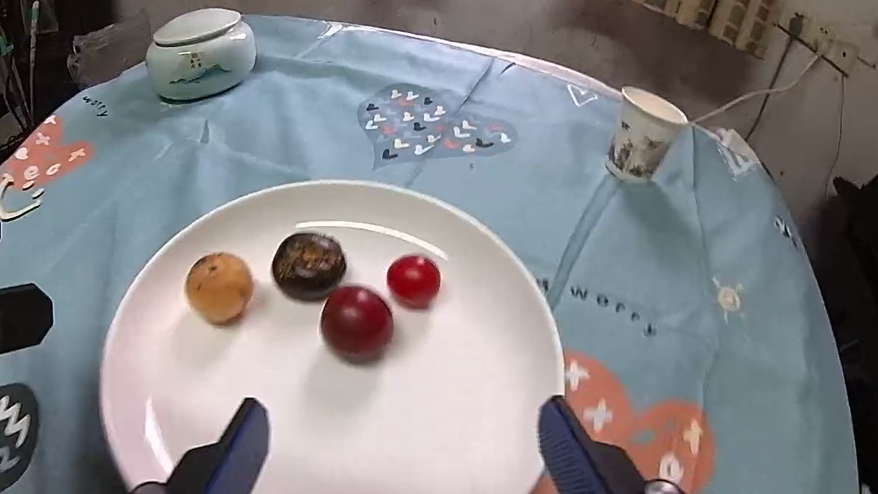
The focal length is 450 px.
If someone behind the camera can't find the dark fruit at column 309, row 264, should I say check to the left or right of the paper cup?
Left.
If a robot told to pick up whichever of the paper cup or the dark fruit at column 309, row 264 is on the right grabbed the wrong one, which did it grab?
The dark fruit.
